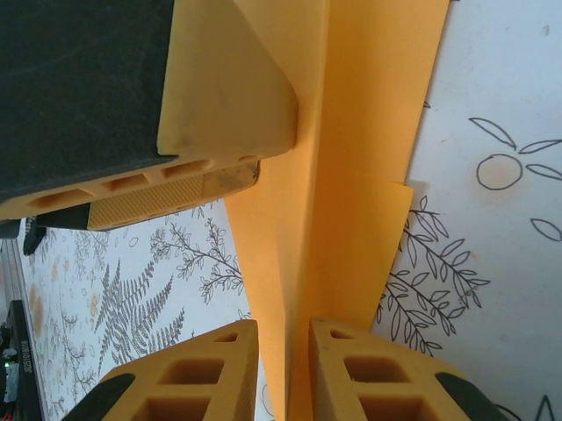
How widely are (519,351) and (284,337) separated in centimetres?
5.7

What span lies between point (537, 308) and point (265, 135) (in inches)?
2.57

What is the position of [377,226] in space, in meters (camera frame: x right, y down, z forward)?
(0.025, 0.004, 0.091)

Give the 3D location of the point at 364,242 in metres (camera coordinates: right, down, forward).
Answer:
(0.022, 0.009, 0.093)

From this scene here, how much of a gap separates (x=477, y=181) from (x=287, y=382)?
0.072 meters

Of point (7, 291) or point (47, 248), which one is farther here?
point (7, 291)

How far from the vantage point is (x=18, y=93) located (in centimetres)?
4.9

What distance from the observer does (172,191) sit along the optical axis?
12.2cm

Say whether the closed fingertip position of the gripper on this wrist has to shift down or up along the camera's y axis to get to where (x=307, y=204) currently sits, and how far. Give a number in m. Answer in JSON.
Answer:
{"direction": "up", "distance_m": 0.036}

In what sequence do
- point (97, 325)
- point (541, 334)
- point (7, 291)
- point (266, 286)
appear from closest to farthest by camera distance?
point (541, 334) < point (266, 286) < point (97, 325) < point (7, 291)

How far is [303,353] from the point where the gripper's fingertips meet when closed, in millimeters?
10

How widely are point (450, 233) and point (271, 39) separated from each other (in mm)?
87

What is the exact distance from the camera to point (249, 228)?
0.417ft

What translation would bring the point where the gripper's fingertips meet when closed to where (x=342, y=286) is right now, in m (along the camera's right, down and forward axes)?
(0.016, -0.013, 0.002)

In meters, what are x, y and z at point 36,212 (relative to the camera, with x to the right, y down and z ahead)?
(-0.047, 0.001, 0.066)

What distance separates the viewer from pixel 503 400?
0.226 ft

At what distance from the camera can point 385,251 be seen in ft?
0.292

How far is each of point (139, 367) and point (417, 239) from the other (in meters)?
0.068

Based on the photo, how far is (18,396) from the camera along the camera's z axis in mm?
325

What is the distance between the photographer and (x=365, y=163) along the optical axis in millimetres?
95

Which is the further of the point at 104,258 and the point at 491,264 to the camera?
the point at 104,258

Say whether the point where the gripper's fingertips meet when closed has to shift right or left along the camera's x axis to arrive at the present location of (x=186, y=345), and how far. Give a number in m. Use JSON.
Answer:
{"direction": "left", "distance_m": 0.022}

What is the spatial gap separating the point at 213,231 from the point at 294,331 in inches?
2.45

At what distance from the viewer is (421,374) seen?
64 millimetres

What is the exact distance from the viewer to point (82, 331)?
25.1cm

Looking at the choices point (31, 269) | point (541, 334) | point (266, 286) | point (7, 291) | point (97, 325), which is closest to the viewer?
point (541, 334)

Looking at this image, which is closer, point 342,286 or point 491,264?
point 491,264
